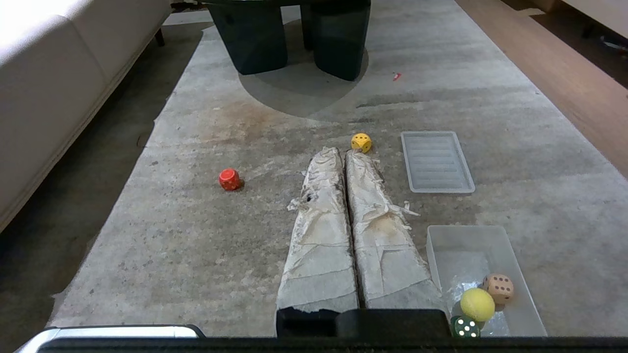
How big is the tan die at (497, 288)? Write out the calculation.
Physical size ≈ 5.7 cm
Edge pixels: (490, 295), (509, 278)
Size in pixels = √((509 - 490)² + (295 - 278)²) = 25 px
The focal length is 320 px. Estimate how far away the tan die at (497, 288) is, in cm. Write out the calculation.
Distance = focal length × physical size / size in pixels = 320 × 5.7 / 25 = 73.0 cm
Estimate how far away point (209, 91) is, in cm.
141.2
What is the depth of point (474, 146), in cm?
105.2
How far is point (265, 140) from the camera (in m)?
1.152
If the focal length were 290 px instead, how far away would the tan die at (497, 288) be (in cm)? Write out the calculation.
Distance = focal length × physical size / size in pixels = 290 × 5.7 / 25 = 66.1 cm
